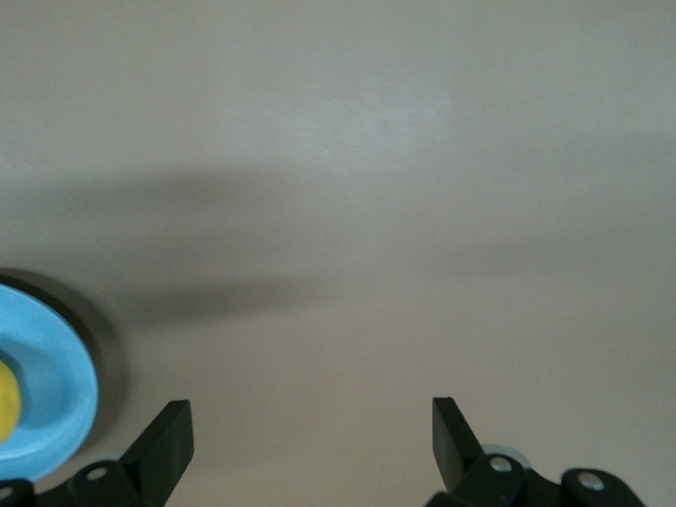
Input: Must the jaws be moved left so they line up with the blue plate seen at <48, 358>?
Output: yes
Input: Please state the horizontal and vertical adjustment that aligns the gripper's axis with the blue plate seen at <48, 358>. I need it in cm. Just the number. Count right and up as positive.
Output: (-24.7, -5.5)
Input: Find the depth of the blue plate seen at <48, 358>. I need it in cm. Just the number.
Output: 35.9
